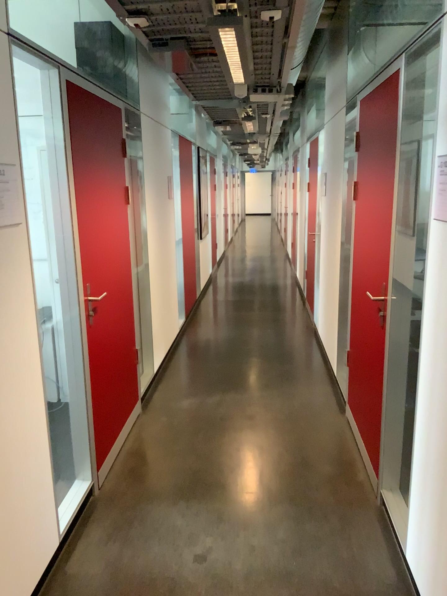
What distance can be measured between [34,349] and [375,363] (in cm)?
171

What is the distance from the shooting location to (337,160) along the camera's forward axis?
380 cm

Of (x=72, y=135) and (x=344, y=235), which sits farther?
(x=344, y=235)

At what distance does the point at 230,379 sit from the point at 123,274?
1461 mm

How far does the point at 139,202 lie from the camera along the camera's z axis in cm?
365

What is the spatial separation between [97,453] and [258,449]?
3.20ft

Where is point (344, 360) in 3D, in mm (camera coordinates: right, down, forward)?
(853, 485, 3484)

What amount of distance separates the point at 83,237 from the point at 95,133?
0.61 metres

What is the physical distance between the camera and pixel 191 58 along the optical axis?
9.47 ft

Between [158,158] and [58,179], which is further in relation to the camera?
[158,158]

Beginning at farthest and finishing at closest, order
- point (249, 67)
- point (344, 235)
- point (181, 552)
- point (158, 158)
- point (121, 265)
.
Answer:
1. point (158, 158)
2. point (344, 235)
3. point (121, 265)
4. point (249, 67)
5. point (181, 552)

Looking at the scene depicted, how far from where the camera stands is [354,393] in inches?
119

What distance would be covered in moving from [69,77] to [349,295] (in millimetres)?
2219

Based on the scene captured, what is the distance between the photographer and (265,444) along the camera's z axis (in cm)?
316

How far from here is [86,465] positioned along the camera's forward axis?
2633 mm

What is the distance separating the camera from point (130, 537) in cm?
234

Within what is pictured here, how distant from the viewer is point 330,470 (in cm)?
287

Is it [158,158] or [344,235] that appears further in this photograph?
[158,158]

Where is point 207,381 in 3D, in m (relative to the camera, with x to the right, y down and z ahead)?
(-0.13, 0.76, 4.20)

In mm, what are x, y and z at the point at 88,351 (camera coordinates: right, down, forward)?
(-692, 310, 2574)

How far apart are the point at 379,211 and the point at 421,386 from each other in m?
1.07

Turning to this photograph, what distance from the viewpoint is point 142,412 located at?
363 cm

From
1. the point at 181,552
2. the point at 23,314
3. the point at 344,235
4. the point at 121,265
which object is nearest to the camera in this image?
the point at 23,314
